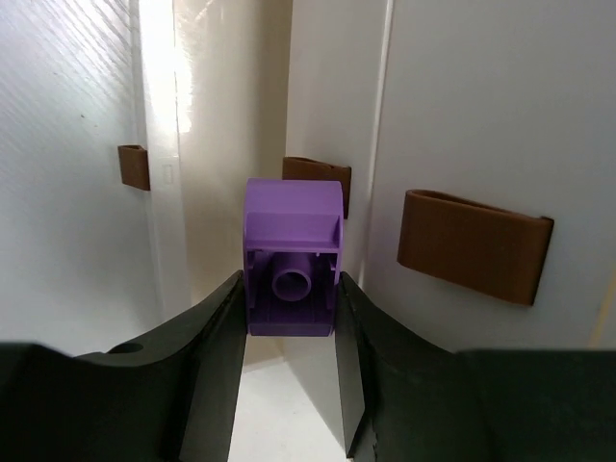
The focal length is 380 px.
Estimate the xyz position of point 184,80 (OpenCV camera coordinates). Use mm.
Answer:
(-76, -96, 230)

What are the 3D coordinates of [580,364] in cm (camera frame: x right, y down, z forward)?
(2.4, 1.1, 3.3)

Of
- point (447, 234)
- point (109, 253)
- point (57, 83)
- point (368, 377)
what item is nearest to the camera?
point (368, 377)

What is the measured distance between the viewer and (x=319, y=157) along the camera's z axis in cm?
15.9

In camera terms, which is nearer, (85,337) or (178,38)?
(178,38)

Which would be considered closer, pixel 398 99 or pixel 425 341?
pixel 425 341

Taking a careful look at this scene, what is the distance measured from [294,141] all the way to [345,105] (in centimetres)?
4.6

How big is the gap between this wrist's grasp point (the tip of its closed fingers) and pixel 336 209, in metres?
0.040

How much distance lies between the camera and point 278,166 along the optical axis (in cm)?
27.4

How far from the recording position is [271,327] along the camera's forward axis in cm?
13.5

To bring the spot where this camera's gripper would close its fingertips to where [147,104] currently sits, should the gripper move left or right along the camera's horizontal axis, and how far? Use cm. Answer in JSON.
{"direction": "left", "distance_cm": 6.3}

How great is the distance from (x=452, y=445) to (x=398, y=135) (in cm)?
9.3

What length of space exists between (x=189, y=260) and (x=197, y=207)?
0.039 m

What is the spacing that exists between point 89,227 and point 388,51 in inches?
8.05

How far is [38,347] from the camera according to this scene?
0.036 m

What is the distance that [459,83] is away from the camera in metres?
0.094

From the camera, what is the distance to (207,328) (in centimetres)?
8.8

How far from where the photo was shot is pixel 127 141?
227 millimetres

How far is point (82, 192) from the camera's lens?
224 millimetres

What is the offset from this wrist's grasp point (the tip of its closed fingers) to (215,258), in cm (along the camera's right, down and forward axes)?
(-6.1, -0.1, 12.5)

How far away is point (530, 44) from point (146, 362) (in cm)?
9.5

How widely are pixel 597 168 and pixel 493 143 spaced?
23 millimetres

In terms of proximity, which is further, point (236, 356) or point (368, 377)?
point (236, 356)

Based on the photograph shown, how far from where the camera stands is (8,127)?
0.656 ft

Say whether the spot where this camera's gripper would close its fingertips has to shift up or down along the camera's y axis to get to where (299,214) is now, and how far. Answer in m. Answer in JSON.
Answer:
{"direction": "up", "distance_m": 0.024}

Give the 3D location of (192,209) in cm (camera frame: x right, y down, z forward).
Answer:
(-7.9, -1.9, 25.6)

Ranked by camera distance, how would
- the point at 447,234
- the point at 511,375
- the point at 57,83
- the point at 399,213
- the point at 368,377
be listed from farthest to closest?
the point at 57,83
the point at 399,213
the point at 447,234
the point at 368,377
the point at 511,375
